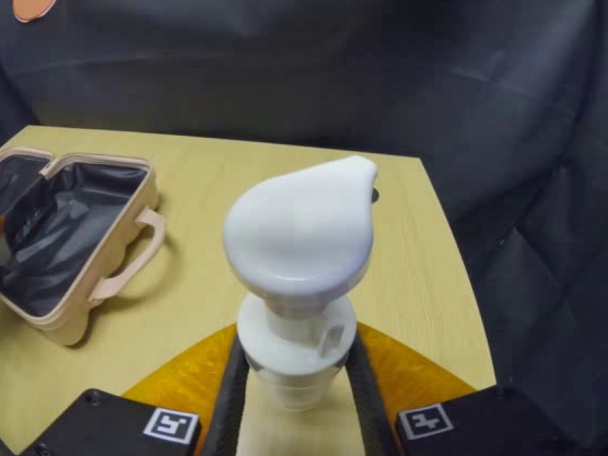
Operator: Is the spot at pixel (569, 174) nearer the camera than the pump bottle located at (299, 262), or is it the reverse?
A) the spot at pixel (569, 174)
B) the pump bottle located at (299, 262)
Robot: B)
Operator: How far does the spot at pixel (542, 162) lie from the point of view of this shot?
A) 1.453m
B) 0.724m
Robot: B)
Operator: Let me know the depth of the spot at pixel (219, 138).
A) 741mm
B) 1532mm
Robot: A)
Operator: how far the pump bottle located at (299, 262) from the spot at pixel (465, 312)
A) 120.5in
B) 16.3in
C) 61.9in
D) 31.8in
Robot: B)
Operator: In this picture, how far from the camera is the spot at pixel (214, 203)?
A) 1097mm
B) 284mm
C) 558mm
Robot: C)
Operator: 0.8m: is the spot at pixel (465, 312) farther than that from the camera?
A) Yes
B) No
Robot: B)
